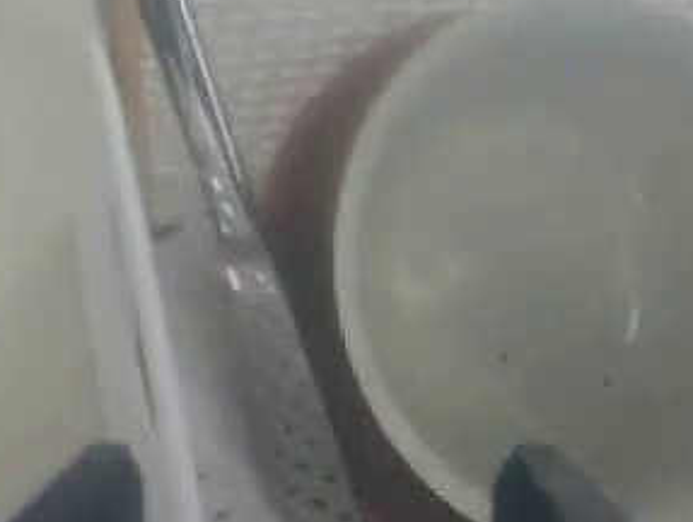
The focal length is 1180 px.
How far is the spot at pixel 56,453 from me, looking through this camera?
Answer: It's about 29.6 cm away.
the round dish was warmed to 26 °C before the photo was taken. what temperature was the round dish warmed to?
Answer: 26 °C
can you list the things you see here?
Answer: round dish, shiny metal utensil, pale object on the left, dark gripper tips
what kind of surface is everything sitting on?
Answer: a whitish, textured surface
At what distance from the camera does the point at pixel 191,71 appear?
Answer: It's 25.8 cm away.
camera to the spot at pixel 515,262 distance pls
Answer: The camera is 31.3 cm from the spot at pixel 515,262.
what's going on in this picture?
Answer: a blurry close-up shows a shiny metal utensil lying between a round, pale dish with a reddish-brown outside and a pale object on the left, with two dark gripper tips at the bottom.
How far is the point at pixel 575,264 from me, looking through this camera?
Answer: Close to 31.8 cm.
